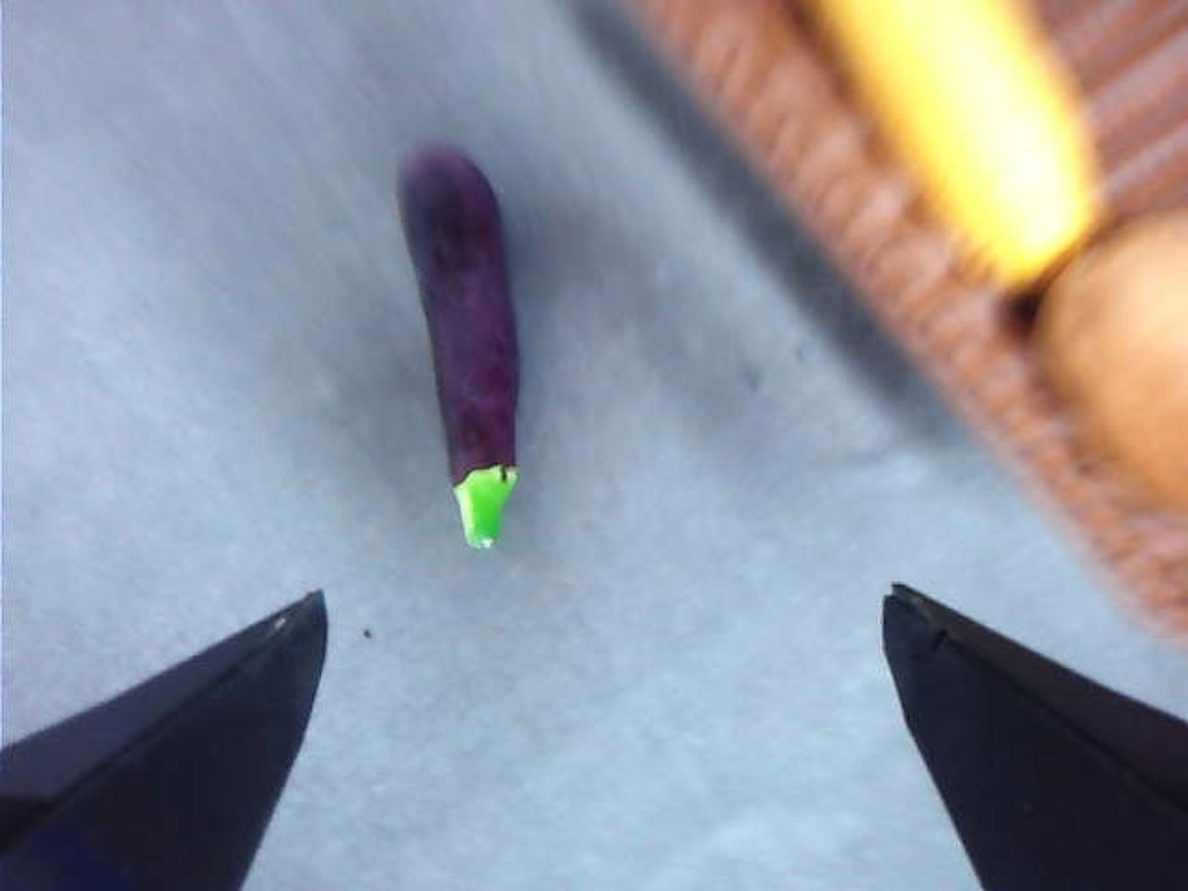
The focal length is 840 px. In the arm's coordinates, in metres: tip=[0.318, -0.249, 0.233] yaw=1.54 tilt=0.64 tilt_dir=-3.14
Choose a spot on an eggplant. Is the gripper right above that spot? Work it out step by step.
Eggplant: pixel (468, 333)
Going straight down, the gripper lands at: (624, 665)
Offset right in the picture ≈ -0.062 m
Offset up in the picture ≈ 0.131 m
Picture right, in the arm's axes = (cos(yaw), sin(yaw)) = (cos(1.54), sin(1.54)) = (0.031, 1.000)
Picture up, in the arm's axes = (-sin(yaw), cos(yaw)) = (-1.000, 0.031)
Move = offset right · picture right + offset up · picture up = -0.062 · (0.031, 1.000) + 0.131 · (-1.000, 0.031) = (-0.133, -0.058) m
Target = tip + move = (0.318, -0.249) + (-0.133, -0.058) = (0.185, -0.307) m
Length of the move = √((-0.133)² + (-0.058)²) = 0.145 m
Lined up (within 0.02 m)? 0.145 ≥ 0.02, so no
